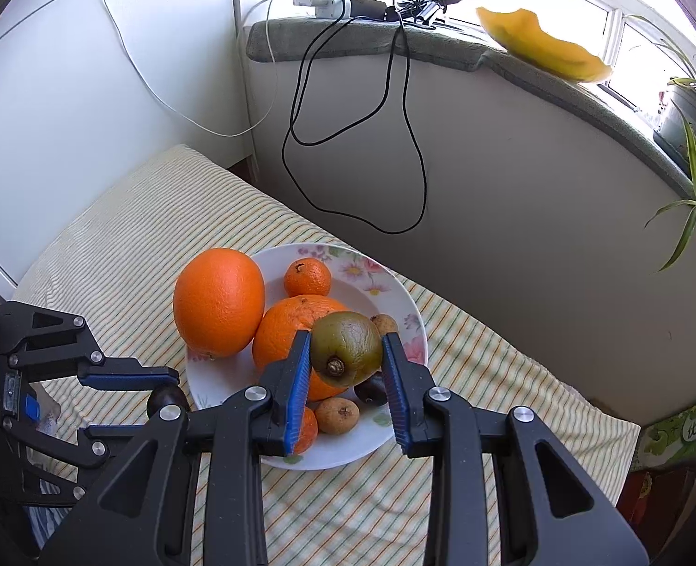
Question: Tell me the distance from the viewpoint to the greenish-brown kiwi at (x=346, y=348).
Answer: about 11 cm

Question: Quick one: the floral plate at (x=406, y=299) or the desk at (x=125, y=234), which is farther out from the camera?
Answer: the desk

Question: Camera-to-pixel (x=208, y=132) range?
Answer: about 47 cm

Question: The floral plate at (x=406, y=299) is how far from the desk at (x=125, y=234)?
Answer: about 36 cm

Question: Checking: how far is pixel (x=459, y=407) from my camera right now?
Answer: about 7 cm

Question: In three-dimensional space, how far apart are the greenish-brown kiwi at (x=346, y=348) and pixel (x=459, y=407)?
Answer: about 5 cm

Question: What distance is pixel (x=367, y=342) from the camera at?
Answer: about 11 cm

Question: Compute the depth difference, pixel (x=166, y=343) minus pixel (x=233, y=328).
Answer: about 6 cm

